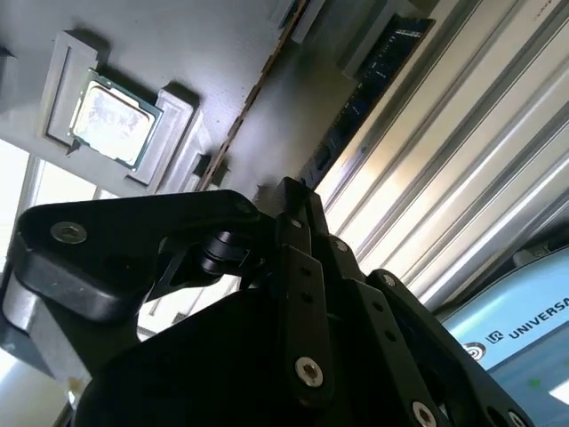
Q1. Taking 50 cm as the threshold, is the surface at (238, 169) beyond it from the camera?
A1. no

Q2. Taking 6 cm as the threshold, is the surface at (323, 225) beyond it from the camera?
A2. yes

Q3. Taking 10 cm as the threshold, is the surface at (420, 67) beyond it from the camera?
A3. yes

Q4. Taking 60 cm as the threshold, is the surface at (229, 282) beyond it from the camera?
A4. no

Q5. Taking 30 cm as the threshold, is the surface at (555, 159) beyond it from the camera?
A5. no

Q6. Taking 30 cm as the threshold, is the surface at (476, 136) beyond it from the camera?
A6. no

